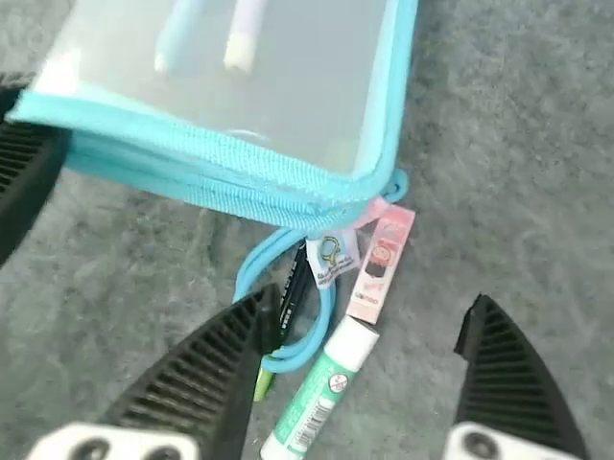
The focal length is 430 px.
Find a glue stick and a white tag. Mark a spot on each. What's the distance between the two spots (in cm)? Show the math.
Glue stick: at (321, 388), depth ≈ 20.7 cm
White tag: at (331, 257), depth ≈ 22.6 cm
Difference in the image plane ≈ 6.2 cm
Depth difference = 22.6 − 20.7 = 1.9 cm
Total distance = √(difference in the image plane² + depth difference²) = √(6.2² + 1.9²) = 6.5 cm
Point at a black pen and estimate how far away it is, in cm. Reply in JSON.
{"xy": [290, 292], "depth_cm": 22.4}
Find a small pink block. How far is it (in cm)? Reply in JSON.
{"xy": [379, 251], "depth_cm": 21.9}
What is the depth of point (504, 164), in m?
0.229
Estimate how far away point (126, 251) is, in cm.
22.6
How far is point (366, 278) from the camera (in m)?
0.214
